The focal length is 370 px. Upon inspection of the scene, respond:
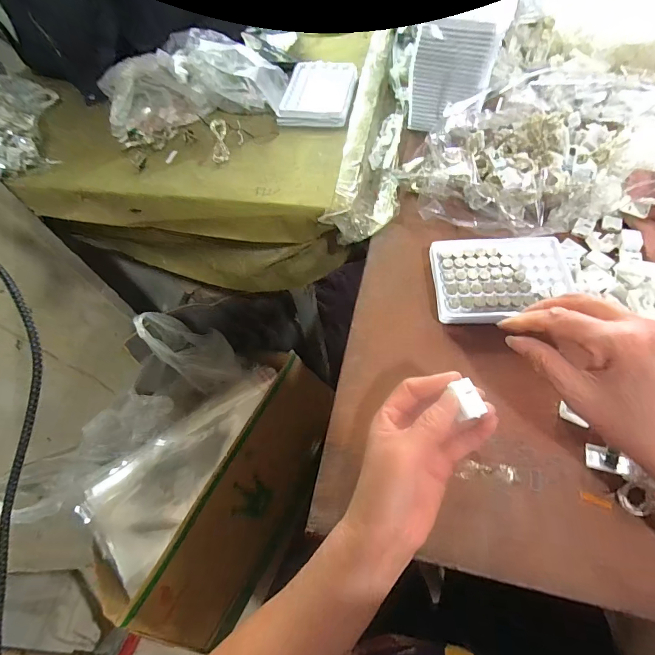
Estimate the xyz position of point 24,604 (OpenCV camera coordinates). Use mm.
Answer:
(-697, 637, 856)

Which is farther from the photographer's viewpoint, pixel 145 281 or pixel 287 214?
pixel 145 281

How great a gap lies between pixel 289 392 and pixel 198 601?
310 millimetres

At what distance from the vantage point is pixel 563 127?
440mm

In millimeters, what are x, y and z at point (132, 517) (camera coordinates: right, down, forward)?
(-314, 307, 602)

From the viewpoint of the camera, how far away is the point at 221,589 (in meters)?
0.531

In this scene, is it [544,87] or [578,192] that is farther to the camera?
[544,87]

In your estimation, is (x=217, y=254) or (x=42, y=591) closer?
(x=217, y=254)

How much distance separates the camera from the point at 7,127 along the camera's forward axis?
521mm

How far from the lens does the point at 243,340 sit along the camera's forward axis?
2.690 feet

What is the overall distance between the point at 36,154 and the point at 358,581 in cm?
67.2

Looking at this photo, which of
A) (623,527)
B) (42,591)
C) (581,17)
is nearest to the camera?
(623,527)

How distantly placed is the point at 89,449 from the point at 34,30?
2.284 feet

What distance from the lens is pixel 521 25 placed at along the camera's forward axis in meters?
0.591

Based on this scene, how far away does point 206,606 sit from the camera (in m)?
0.516

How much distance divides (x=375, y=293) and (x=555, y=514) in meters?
0.250

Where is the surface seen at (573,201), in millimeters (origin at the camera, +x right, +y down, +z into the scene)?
(273, -140, 413)

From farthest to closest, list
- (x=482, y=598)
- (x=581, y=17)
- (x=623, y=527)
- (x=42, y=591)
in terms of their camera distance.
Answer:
1. (x=42, y=591)
2. (x=581, y=17)
3. (x=482, y=598)
4. (x=623, y=527)

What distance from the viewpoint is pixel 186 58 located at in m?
0.487

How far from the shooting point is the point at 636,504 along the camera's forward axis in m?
0.283

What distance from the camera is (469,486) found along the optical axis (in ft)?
0.973

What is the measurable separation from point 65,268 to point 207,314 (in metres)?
0.259

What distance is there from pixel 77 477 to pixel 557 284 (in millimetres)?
716
